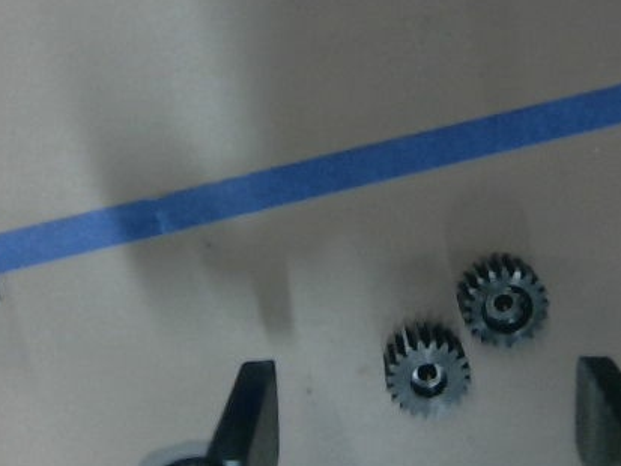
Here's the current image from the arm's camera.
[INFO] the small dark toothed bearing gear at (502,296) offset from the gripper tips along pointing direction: 0.020 m
